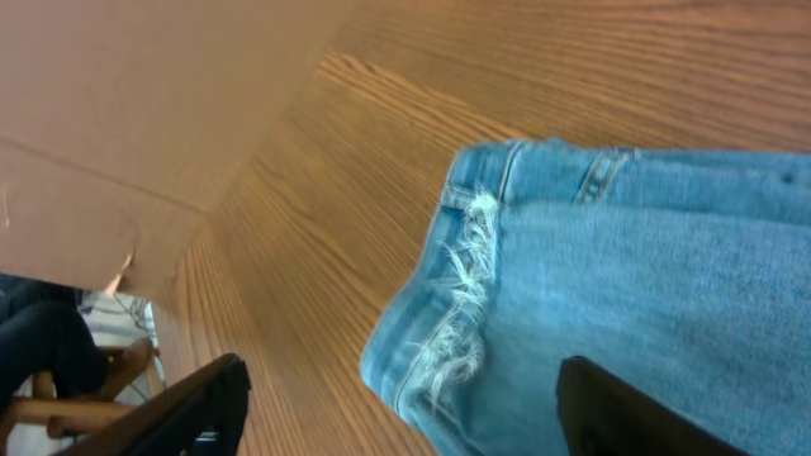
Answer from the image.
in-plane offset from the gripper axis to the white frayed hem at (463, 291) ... 1.4 inches right, then 2.5 inches down
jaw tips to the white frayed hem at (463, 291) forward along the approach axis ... 5.2 inches
